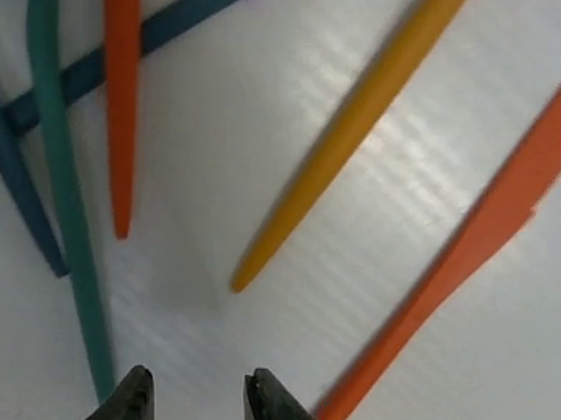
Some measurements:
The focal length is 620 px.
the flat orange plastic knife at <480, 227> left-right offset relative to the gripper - 7.4 cm to the right
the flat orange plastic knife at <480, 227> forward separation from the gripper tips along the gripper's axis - 3.6 cm
